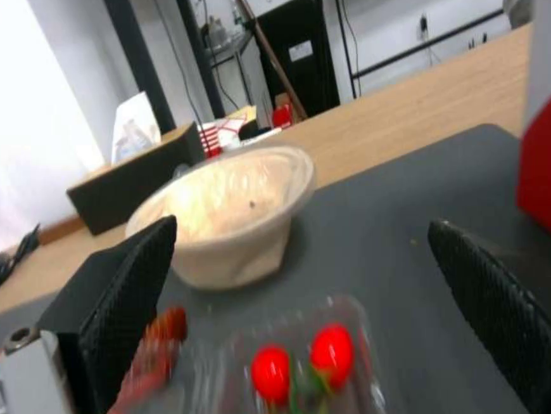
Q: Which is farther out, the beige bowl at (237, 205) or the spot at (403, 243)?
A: beige bowl at (237, 205)
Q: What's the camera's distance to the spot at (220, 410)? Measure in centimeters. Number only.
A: 20.2
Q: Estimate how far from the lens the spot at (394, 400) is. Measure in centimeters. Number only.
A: 18.2
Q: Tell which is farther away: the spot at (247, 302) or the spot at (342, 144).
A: spot at (342, 144)
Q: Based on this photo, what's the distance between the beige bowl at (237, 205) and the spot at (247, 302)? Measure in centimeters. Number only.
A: 10.3
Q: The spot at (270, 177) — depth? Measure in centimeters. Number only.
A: 33.7
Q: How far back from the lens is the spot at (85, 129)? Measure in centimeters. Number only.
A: 60.0
